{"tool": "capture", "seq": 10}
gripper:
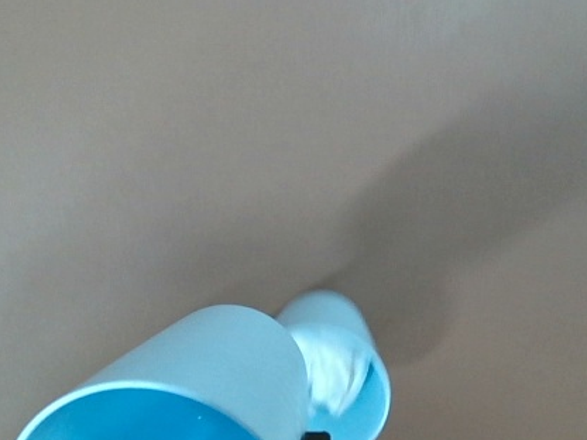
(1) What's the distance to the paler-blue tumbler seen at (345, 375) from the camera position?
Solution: About 11.3 inches
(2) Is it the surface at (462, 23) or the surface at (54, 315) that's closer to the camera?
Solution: The surface at (462, 23)
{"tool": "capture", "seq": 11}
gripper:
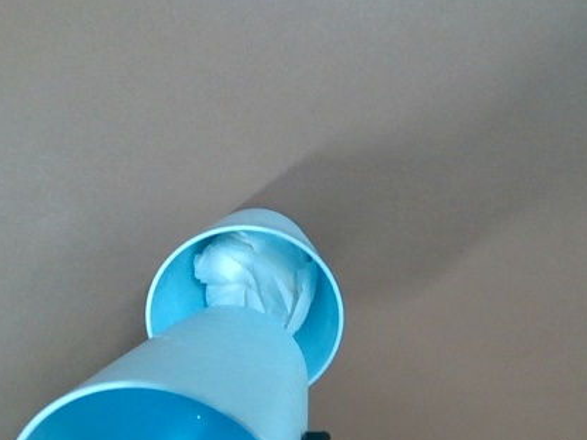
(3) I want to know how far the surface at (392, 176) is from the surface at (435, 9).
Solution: About 3.3 inches
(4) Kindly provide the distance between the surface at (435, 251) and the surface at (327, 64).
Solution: About 4.4 inches
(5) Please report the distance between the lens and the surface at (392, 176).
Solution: About 11.2 inches
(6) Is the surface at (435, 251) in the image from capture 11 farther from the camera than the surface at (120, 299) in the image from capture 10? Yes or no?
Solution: No
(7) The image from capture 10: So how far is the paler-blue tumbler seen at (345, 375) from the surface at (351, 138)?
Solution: About 5.3 inches
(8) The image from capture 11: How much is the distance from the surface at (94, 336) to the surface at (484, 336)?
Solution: About 8.6 inches
